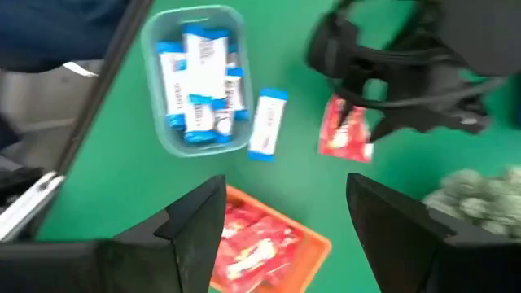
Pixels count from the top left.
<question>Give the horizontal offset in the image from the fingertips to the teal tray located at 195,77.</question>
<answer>It comes to 8.4 centimeters to the left.</answer>
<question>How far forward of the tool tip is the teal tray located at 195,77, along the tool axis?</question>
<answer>I'd say 21.9 centimeters.</answer>
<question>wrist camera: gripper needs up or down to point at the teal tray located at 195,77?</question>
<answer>Up, in the camera frame.</answer>
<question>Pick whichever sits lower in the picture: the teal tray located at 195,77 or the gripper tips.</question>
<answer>In the picture, the gripper tips appear lower than the teal tray located at 195,77.</answer>
